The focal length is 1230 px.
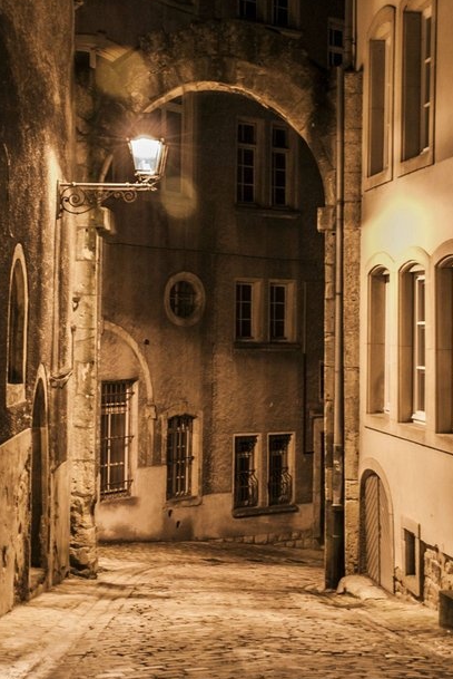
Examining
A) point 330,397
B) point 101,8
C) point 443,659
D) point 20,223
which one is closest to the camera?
point 443,659

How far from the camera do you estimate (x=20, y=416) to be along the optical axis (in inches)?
459

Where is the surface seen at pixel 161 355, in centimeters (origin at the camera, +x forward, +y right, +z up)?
(2379, -125, -30)

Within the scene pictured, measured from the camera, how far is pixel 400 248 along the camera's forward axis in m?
14.8

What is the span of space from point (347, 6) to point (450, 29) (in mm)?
4622

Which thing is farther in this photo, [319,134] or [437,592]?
[319,134]

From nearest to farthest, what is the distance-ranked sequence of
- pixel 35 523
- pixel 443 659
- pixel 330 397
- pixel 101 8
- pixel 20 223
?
pixel 443 659 → pixel 20 223 → pixel 35 523 → pixel 330 397 → pixel 101 8

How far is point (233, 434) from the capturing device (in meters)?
25.2

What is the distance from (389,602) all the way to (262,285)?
12.2 meters

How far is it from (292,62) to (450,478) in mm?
7197

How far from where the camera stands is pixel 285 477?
26276 mm

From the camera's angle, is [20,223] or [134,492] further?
[134,492]

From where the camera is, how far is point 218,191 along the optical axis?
24.8 metres

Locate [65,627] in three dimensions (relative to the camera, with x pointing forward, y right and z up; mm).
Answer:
(10750, -1404, -2498)

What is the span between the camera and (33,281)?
12357 millimetres

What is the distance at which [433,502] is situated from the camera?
13.2m

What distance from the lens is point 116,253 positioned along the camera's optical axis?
75.0 feet

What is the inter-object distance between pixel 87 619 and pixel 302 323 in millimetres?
15147

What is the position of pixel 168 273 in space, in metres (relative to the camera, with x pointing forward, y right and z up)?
(23.84, -1.13, 1.28)

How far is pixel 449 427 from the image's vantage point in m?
13.2

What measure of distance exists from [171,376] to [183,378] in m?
0.30

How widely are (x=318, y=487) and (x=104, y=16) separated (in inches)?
435

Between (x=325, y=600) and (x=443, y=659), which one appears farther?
(x=325, y=600)
